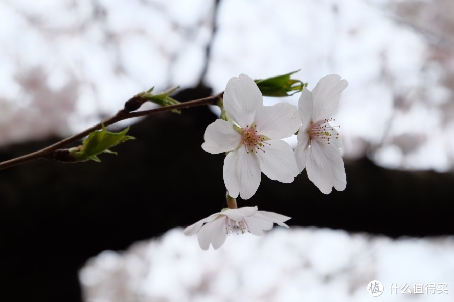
The green leaf at (99, 144) sits eighteen centimetres from the camera.
The distance of the green leaf at (99, 144) from the open blossom facing camera at (252, 138) is about five centimetres.
Seen from the camera, the open blossom facing camera at (252, 138) lies at a depth of eighteen centimetres.
As the crow flies, the white flower petal at (242, 173) to pixel (98, 143) is four centimetres.
